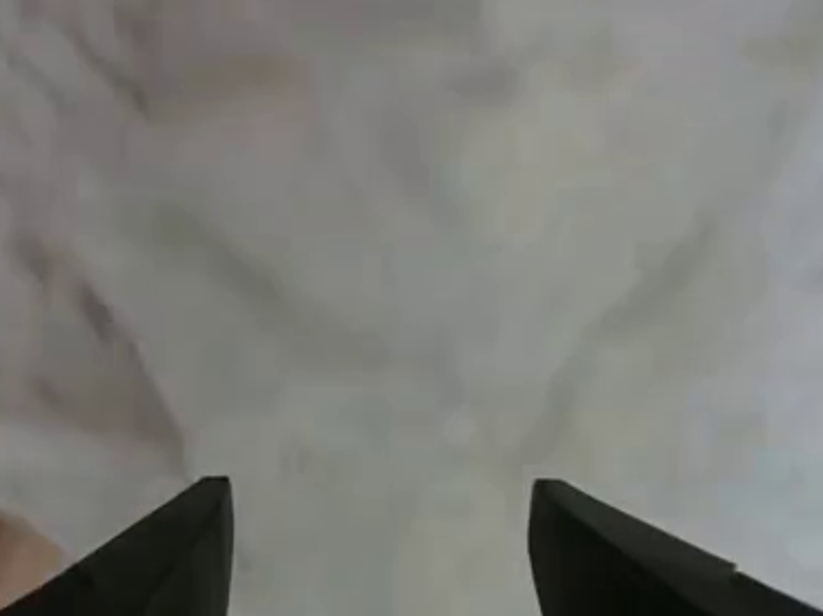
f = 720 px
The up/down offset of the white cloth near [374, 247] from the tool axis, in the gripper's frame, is 2.8 centimeters up.
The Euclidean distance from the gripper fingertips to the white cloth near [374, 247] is 9.3 centimeters.
